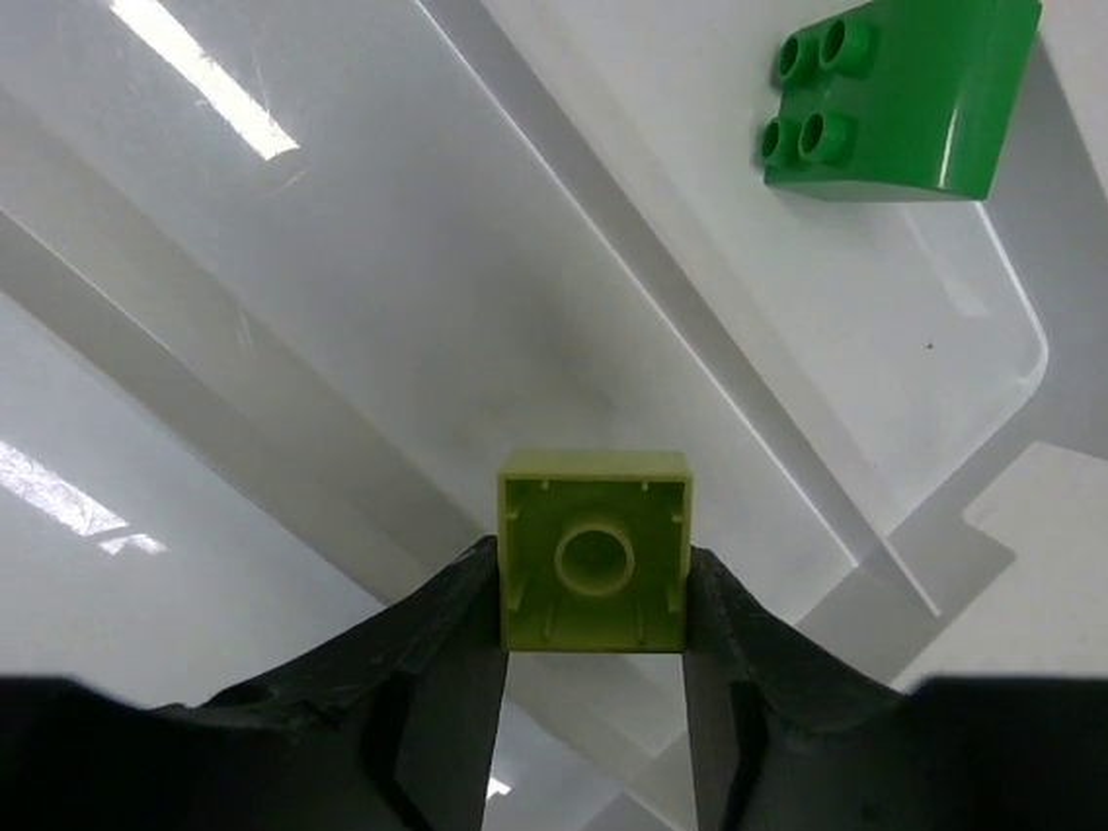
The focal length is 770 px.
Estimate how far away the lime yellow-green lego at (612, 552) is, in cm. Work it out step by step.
Physical size ≈ 3.3 cm
Opposite edges: (498, 552), (689, 552)
Size in the image = 689 − 498 = 191 px
Depth = focal length × physical size / size in the image = 770 × 3.3 / 191 = 13.3 cm
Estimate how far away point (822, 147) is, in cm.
14.0
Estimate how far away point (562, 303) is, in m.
0.162
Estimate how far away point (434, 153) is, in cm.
14.5
